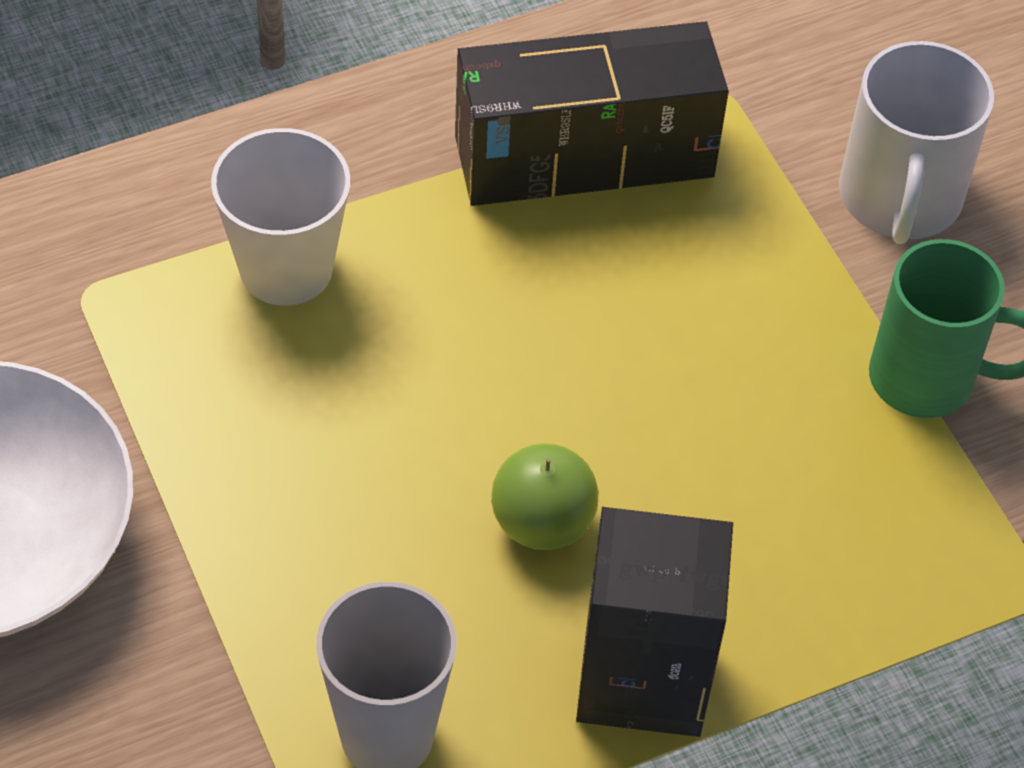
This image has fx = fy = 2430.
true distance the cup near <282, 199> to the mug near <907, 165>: 1.3 feet
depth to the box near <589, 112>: 5.1 feet
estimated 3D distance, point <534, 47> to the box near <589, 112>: 0.2 feet
